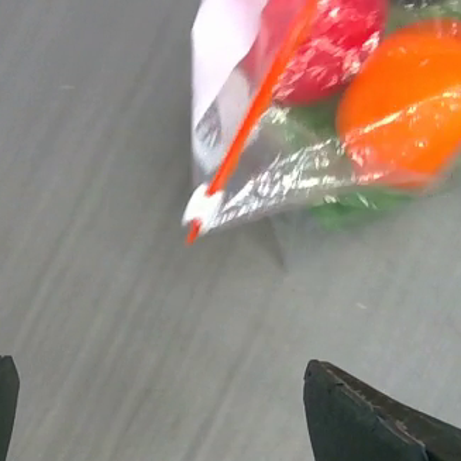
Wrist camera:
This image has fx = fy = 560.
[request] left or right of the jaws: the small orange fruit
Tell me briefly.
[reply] Right!
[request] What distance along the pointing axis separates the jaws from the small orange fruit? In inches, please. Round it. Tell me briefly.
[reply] 5 in in the pointing direction.
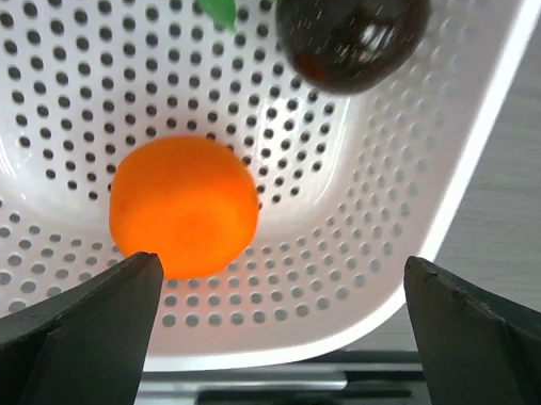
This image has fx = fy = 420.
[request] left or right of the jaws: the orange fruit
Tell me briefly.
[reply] Left!
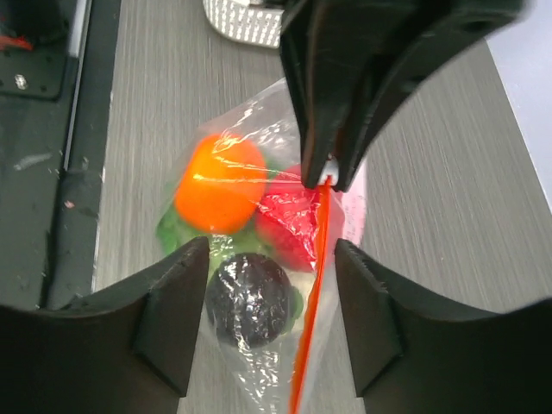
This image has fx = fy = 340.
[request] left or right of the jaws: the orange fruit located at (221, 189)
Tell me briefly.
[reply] Left!
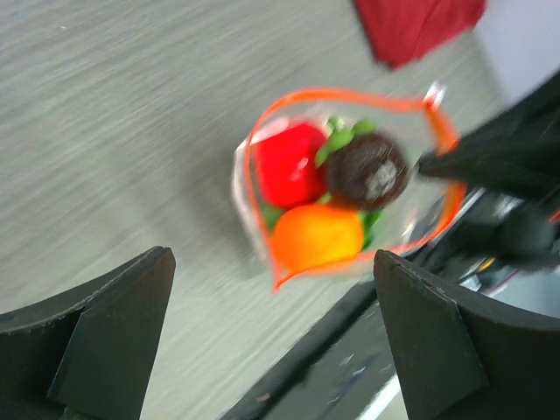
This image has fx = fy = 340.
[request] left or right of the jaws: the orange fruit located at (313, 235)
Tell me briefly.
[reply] Right!
